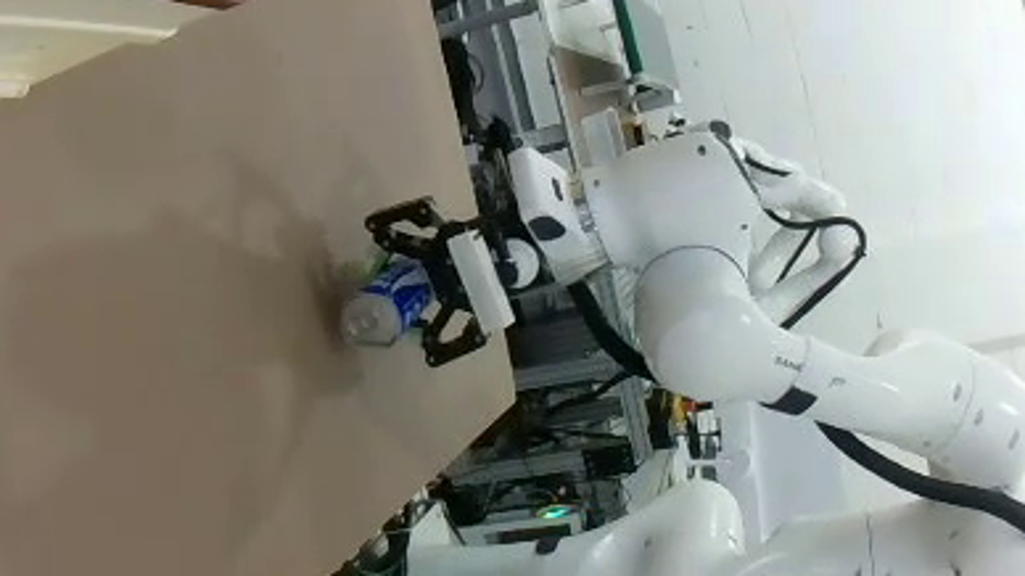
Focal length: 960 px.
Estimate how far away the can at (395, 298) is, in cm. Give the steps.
Real size: about 8.7 cm
Edges: (353, 341), (424, 270)
Apparent size = sqrt((424 - 353)^2 + (341 - 270)^2) = 100 px
Distance from the camera = focal length * real size / apparent size = 960 * 8.7 / 100 = 83.5 cm
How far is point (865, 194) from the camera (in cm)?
425.9
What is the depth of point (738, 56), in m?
4.28
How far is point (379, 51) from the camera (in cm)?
97.2
